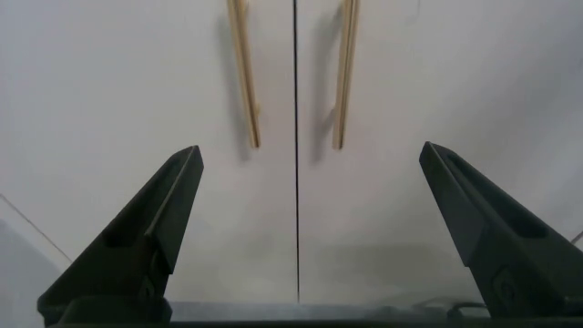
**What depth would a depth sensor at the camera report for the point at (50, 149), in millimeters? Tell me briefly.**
About 309 mm.

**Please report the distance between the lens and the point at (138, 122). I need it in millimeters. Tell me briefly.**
Somewhere near 287 mm.

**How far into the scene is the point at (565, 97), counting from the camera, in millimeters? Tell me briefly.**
That's 269 mm.

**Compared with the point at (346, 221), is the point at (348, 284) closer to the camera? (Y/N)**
N.

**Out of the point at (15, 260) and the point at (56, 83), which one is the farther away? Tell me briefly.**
The farther one is the point at (15, 260).

